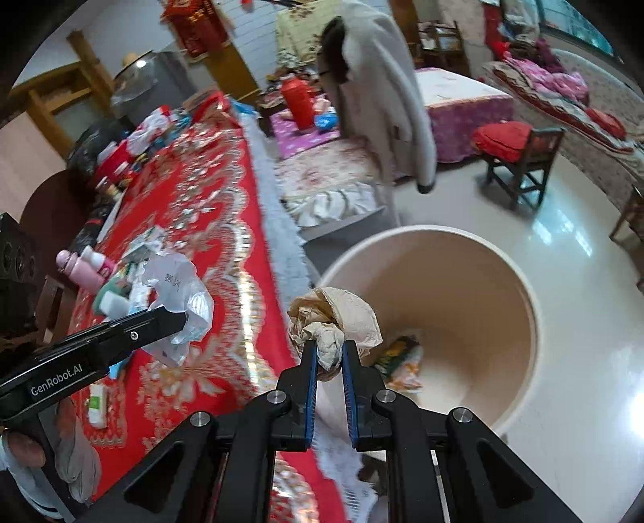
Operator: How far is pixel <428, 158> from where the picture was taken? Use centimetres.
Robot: That's 59.5 cm.
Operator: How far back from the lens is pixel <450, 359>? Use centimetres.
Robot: About 39.2 cm.
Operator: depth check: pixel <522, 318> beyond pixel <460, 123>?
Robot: No
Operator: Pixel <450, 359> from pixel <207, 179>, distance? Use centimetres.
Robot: It's about 62.6 cm.
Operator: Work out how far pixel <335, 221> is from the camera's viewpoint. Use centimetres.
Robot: Its depth is about 77.1 cm.
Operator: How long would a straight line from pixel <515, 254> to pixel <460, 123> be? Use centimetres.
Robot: It's about 79.6 cm.
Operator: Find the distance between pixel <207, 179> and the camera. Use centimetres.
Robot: Its depth is about 48.3 cm.
